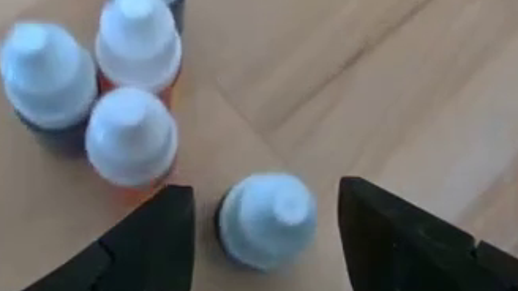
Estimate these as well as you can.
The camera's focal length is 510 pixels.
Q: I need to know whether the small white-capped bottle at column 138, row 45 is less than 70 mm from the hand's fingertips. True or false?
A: True
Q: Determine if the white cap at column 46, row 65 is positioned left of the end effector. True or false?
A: True
